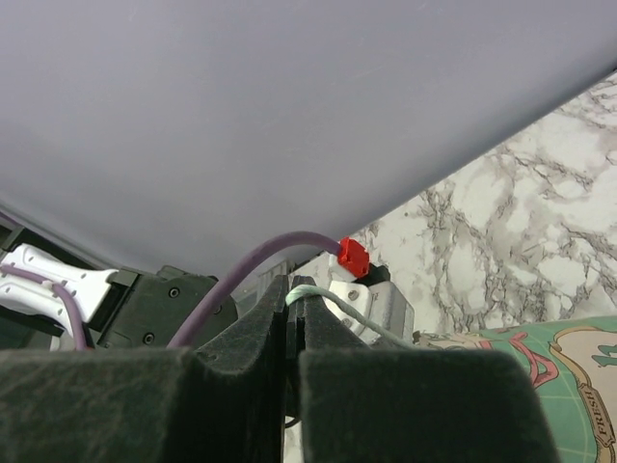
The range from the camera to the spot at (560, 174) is 0.52 meters.
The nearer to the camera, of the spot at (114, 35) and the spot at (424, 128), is the spot at (114, 35).
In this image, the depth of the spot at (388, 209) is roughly 0.76 meters.
